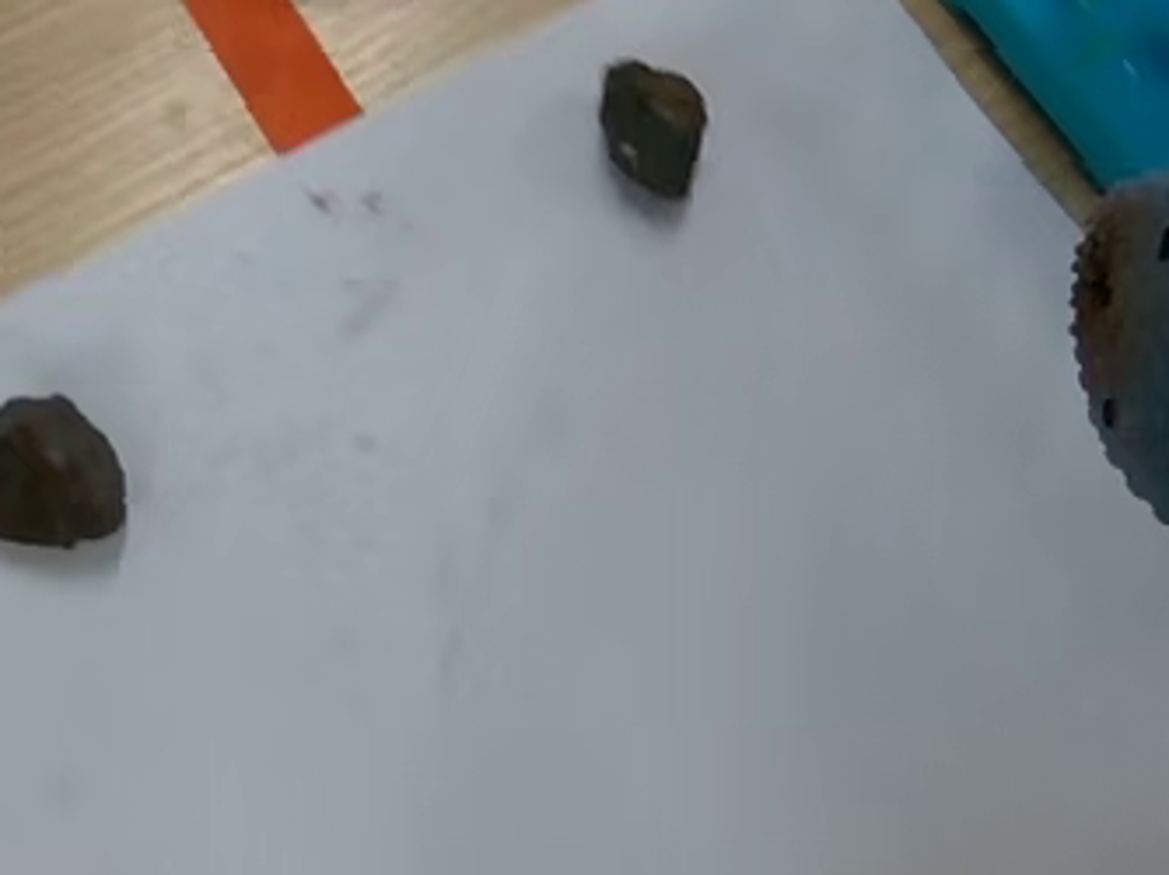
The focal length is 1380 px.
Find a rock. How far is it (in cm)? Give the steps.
Location: (40, 463)
Edge pixels: (47, 400), (47, 544)
Apparent span = 544 - 400 = 144 px
Actual span: about 2.5 cm
Depth = focal length * actual span / apparent span = 1380 * 2.5 / 144 = 24.0 cm
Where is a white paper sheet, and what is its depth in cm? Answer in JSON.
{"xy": [631, 635], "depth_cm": 25.0}
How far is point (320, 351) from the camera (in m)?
0.264
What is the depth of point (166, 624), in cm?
24.3
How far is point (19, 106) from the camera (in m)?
0.276
